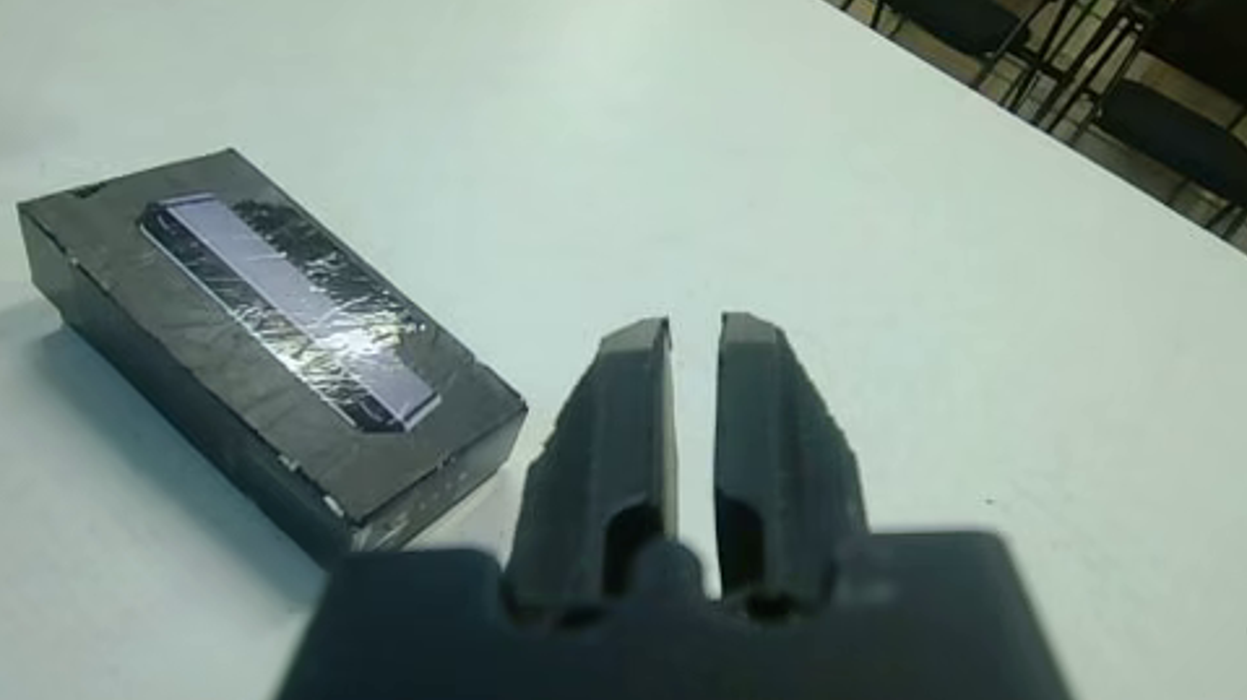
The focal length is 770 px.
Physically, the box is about 12.1 centimetres in length.
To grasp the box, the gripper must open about 6.1 centimetres.
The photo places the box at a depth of 18.1 centimetres.
